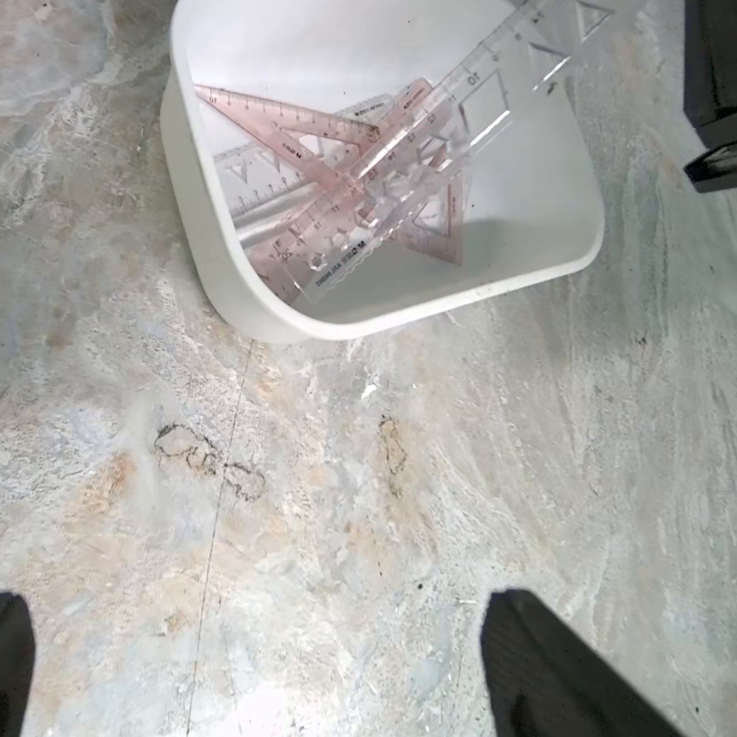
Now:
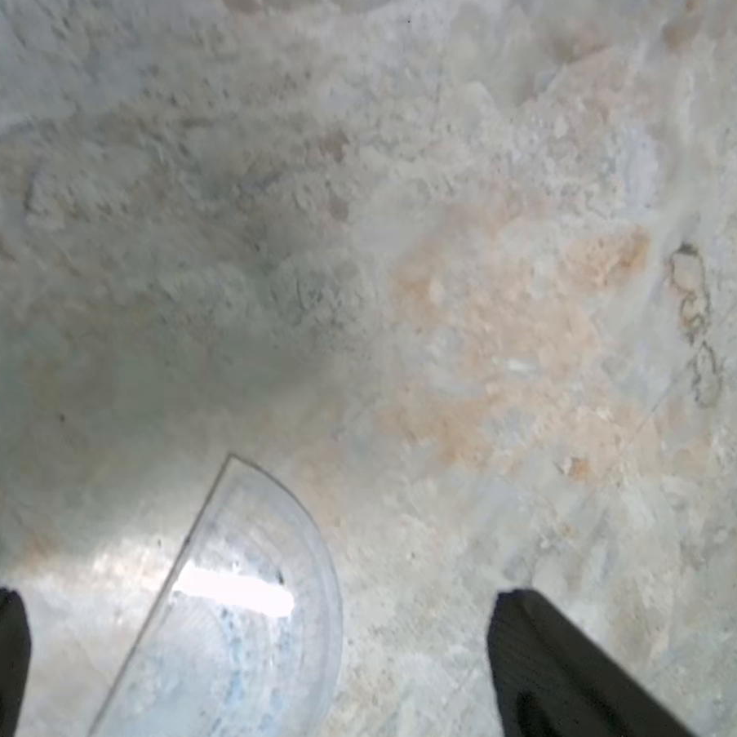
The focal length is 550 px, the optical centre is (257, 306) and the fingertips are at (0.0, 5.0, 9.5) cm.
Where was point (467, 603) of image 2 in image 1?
out of view
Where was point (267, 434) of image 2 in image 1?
out of view
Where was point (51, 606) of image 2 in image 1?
out of view
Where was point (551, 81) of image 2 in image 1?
out of view
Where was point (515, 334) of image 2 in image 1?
[56, 592]
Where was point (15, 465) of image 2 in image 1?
out of view
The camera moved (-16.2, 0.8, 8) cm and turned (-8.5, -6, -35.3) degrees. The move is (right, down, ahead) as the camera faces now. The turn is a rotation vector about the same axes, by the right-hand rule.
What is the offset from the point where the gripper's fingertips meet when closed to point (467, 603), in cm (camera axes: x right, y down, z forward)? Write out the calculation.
In image 1: out of view, so can't triangulate
Depth by eye ≈ 15.7 cm
Right of the camera ≈ 6.0 cm
Down from the camera ≈ 7.9 cm
Offset = (right, down, depth) - fingertips = (6.0, 7.9, 15.7) - (0.0, 5.0, 9.5) = (6.0, 2.9, 6.2) cm
If I closed now, would that point be between the fingertips? no
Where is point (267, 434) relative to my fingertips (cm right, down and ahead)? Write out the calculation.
In image 1: out of view, so can't triangulate
Depth by eye ≈ 12.7 cm
Right of the camera ≈ 0.2 cm
Down from the camera ≈ 2.8 cm
Offset = (right, down, depth) - fingertips = (0.2, 2.8, 12.7) - (0.0, 5.0, 9.5) = (0.2, -2.2, 3.2) cm
If I closed now, would that point be between the fingertips? no
